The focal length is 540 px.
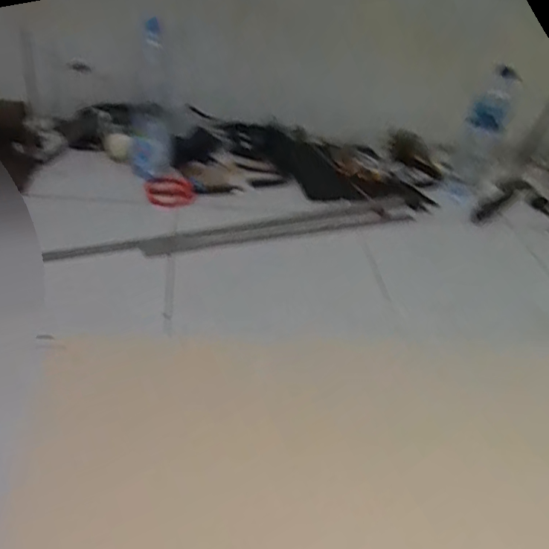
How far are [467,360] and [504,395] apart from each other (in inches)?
3.33

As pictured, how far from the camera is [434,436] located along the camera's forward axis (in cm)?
83.5

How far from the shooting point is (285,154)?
1.40m

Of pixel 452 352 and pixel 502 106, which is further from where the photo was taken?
pixel 502 106

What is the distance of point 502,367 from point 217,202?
0.67 metres

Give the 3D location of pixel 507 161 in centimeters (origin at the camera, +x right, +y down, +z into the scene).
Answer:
(58.5, -28.5, 134.9)

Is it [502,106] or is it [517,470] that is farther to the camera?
[502,106]

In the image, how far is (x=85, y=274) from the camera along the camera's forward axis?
0.90 metres

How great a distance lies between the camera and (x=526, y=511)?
0.81 metres

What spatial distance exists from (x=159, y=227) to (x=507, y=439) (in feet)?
2.59

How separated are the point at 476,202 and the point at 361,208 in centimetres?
32.1

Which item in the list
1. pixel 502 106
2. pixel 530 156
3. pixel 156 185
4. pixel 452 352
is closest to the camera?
pixel 452 352

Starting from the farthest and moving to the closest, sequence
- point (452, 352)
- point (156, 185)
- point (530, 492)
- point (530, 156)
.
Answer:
point (530, 156)
point (156, 185)
point (452, 352)
point (530, 492)

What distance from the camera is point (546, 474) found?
82.7cm

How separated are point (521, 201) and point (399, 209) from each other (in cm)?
34.4

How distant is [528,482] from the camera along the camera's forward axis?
2.709ft

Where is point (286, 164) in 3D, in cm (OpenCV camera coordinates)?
(3.2, -28.9, 141.6)

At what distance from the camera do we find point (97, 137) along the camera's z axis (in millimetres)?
1203

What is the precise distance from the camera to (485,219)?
4.167ft

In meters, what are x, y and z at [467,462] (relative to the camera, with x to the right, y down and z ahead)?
(0.299, 0.291, 0.832)

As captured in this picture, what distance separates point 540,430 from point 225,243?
2.090 feet

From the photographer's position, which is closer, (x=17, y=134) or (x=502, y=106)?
(x=17, y=134)

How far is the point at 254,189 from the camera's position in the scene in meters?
1.23
